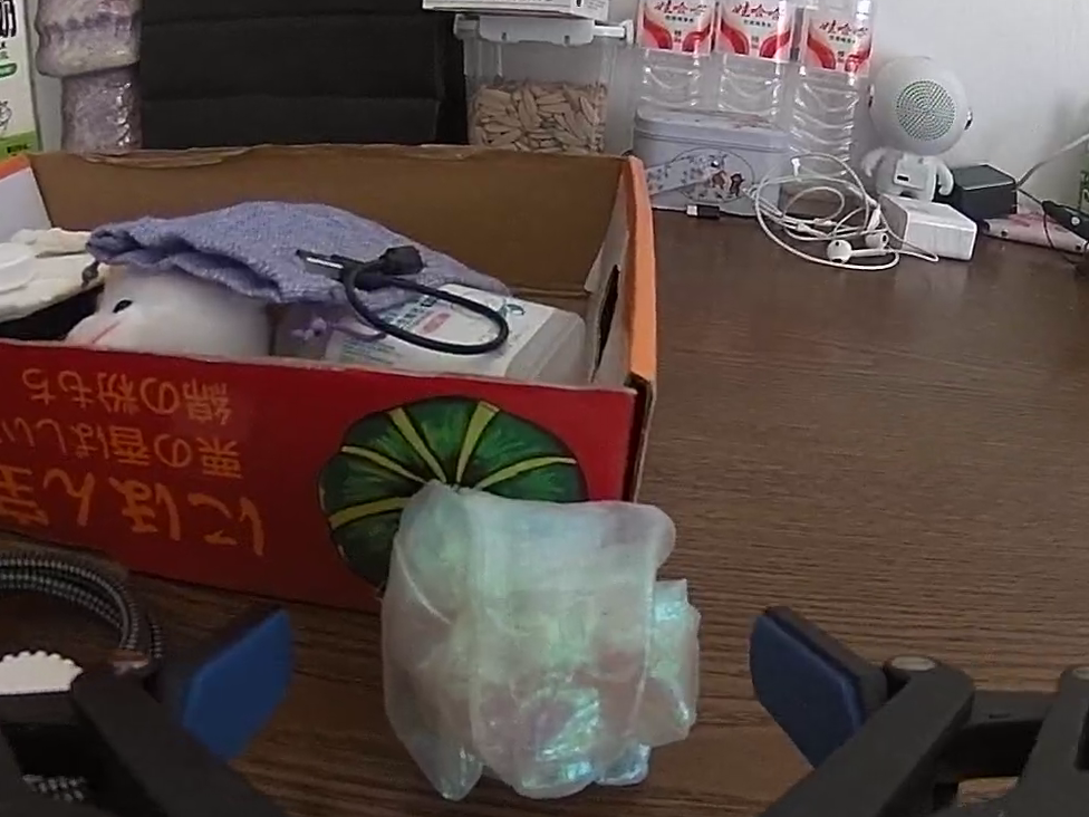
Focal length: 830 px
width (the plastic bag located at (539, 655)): 4.8 centimeters
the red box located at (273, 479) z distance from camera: 17.8 centimeters
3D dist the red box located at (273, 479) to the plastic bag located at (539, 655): 8.7 centimeters
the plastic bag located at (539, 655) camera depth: 11.8 centimeters
